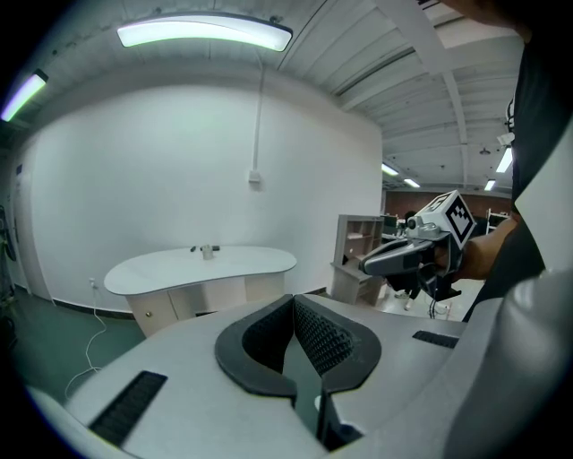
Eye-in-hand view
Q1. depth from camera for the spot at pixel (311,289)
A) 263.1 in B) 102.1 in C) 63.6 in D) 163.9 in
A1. C

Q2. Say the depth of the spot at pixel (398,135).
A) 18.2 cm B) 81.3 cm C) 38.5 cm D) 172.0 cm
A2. D

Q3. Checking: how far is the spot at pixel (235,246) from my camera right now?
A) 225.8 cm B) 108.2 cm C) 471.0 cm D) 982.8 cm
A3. B

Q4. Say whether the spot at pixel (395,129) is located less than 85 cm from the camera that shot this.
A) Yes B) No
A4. B

